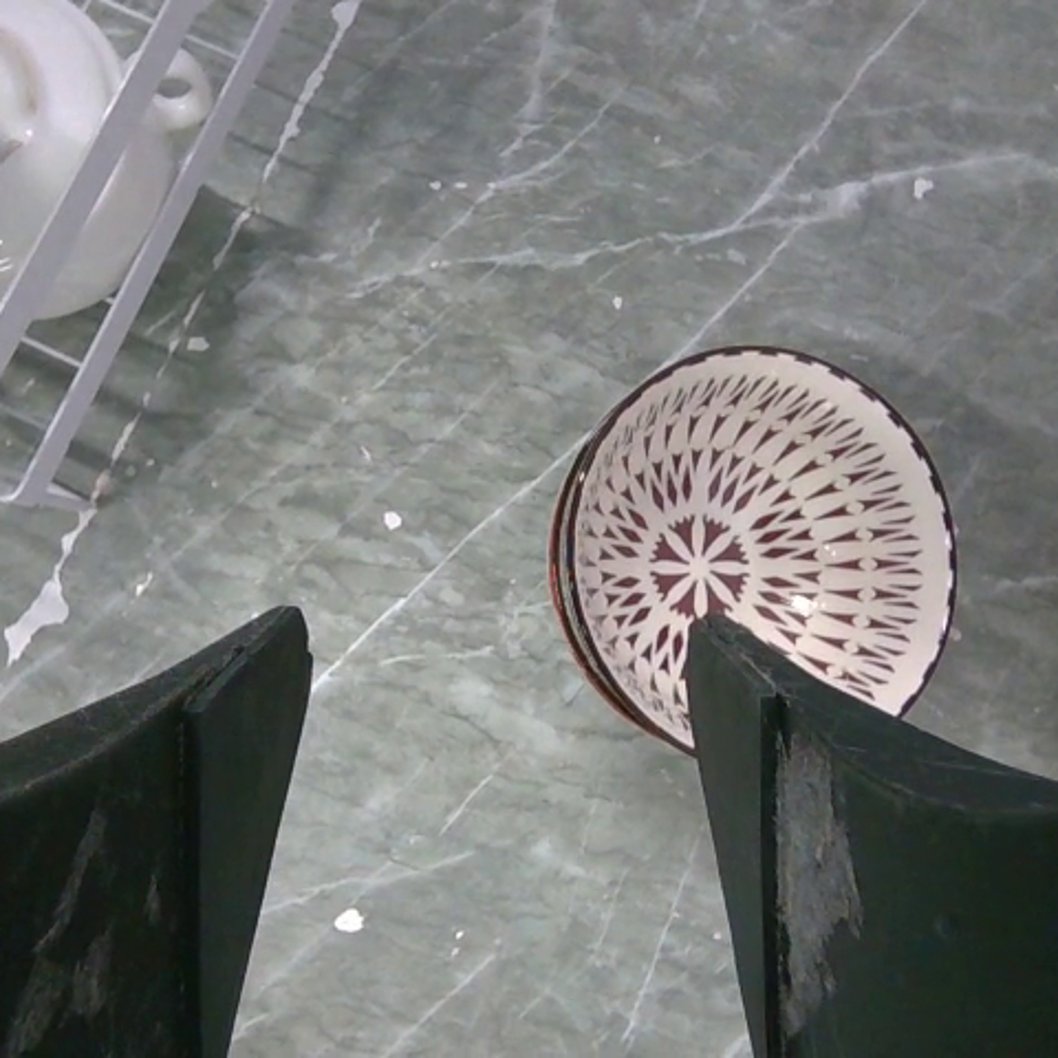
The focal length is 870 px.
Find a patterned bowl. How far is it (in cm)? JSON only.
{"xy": [757, 490], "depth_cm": 27.4}
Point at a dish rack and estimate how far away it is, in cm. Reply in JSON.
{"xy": [12, 417], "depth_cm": 36.2}
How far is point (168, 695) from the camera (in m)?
0.101
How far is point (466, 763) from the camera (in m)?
0.346
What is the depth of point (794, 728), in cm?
9.0
